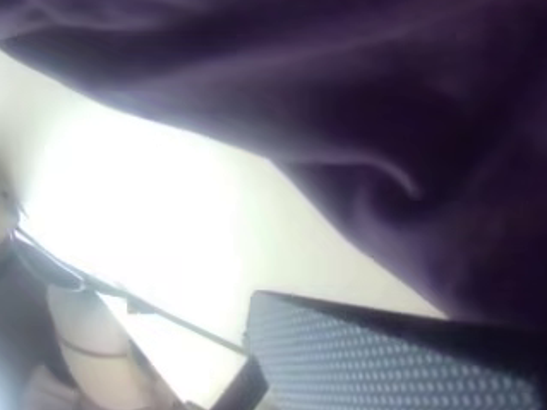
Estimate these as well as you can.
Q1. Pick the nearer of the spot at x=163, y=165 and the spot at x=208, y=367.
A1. spot at x=163, y=165

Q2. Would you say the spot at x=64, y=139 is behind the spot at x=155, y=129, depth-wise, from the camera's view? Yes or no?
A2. yes

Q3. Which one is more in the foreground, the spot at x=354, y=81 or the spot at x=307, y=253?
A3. spot at x=354, y=81

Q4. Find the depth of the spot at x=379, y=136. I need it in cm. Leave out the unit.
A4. 14.0

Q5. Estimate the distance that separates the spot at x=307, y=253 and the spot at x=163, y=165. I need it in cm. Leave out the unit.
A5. 9.5

